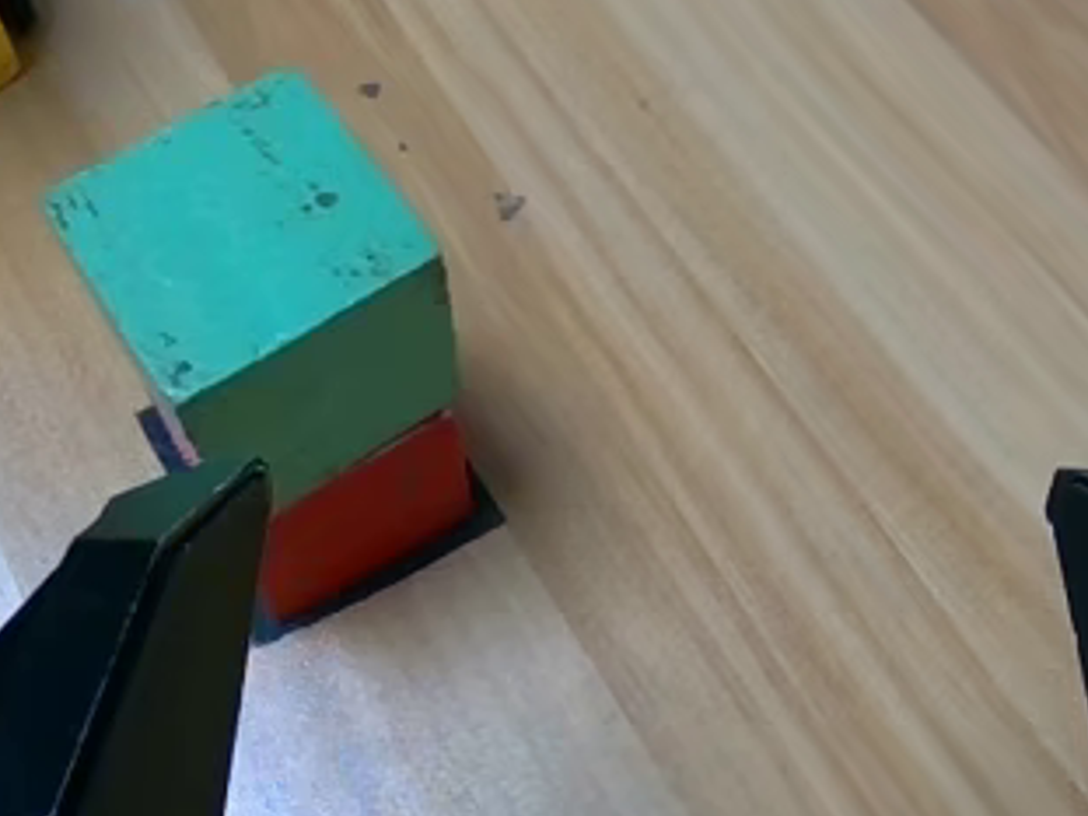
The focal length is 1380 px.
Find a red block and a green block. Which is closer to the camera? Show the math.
Red block: at (404, 495), depth ≈ 22.6 cm
Green block: at (271, 285), depth ≈ 17.8 cm
Comparison: 17.8 < 22.6
Answer: green block
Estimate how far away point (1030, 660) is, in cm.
23.4
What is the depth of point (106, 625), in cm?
9.4
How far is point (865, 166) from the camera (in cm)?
28.3
